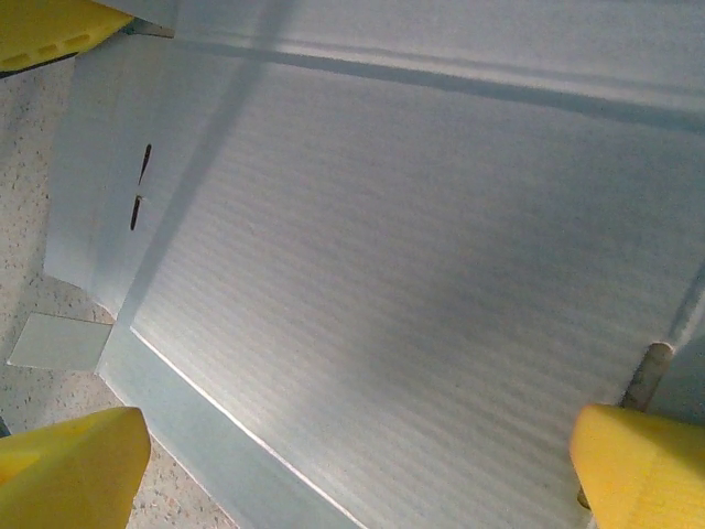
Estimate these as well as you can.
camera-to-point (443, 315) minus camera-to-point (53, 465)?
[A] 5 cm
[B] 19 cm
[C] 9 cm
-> [A] 5 cm
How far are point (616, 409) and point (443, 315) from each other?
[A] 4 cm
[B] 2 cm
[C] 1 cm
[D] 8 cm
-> [A] 4 cm
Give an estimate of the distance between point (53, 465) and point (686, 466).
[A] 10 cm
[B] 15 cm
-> [A] 10 cm
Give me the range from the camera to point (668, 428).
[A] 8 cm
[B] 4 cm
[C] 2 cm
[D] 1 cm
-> [A] 8 cm
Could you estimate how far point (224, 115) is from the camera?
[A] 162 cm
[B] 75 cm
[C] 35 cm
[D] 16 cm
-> [D] 16 cm
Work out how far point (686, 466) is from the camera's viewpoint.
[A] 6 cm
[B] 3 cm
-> [A] 6 cm
